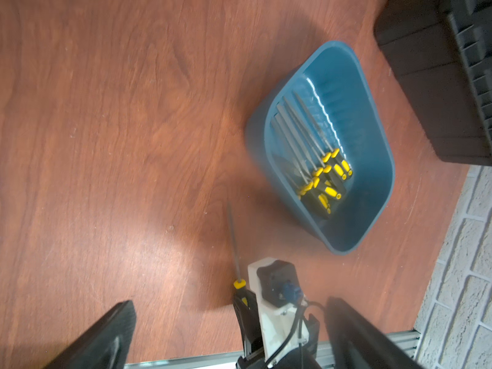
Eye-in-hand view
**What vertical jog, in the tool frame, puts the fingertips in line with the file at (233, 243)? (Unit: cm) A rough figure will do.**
11 centimeters down

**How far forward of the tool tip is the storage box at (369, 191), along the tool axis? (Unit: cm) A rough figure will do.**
23 centimeters

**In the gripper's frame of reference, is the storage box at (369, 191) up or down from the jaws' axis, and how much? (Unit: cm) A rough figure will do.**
7 centimeters down

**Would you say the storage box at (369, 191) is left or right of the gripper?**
right

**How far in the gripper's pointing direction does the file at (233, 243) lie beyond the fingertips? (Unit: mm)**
167 millimeters

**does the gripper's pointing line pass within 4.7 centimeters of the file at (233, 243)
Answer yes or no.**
no

